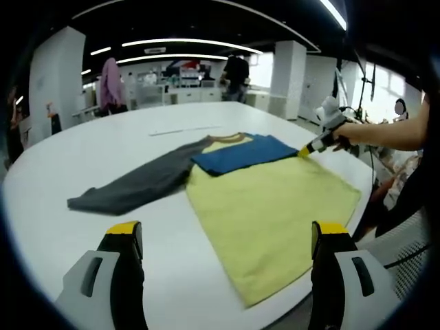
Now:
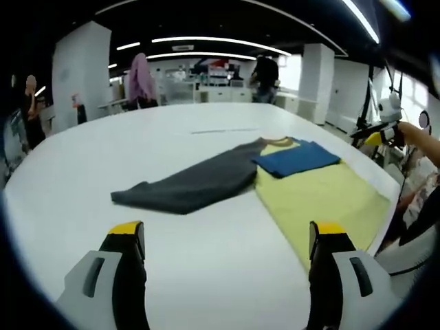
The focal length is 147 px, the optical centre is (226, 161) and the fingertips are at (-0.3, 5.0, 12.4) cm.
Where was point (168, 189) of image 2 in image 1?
[110, 193]
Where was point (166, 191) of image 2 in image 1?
[109, 195]
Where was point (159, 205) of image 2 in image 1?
[103, 208]
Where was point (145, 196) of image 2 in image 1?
[93, 201]
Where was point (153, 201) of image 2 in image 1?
[99, 204]
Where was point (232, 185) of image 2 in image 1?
[161, 186]
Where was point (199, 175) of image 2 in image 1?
[138, 178]
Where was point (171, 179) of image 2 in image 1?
[114, 183]
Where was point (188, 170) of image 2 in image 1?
[130, 173]
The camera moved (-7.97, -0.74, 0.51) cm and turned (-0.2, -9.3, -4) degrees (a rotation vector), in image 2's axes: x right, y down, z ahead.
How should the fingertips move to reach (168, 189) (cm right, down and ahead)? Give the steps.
In image 1: (110, 193)
Lens distortion: too large to triangulate
Estimated depth ~ 25.3 cm
Right of the camera ~ -10.8 cm
Down from the camera ~ 5.1 cm
From the fingertips = (right, down, depth) - fingertips = (-10.8, 5.1, 25.3) - (-0.3, 5.0, 12.4) = (-10.5, 0.1, 12.9) cm
Is that point where the fingertips would close? no
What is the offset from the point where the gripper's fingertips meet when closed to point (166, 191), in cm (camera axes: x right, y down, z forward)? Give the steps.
In image 1: (109, 195)
Lens distortion: too large to triangulate
Estimated depth ~ 24.7 cm
Right of the camera ~ -11.0 cm
Down from the camera ~ 5.4 cm
From the fingertips = (right, down, depth) - fingertips = (-11.0, 5.4, 24.7) - (-0.3, 5.0, 12.4) = (-10.7, 0.4, 12.3) cm
Is that point where the fingertips would close? no
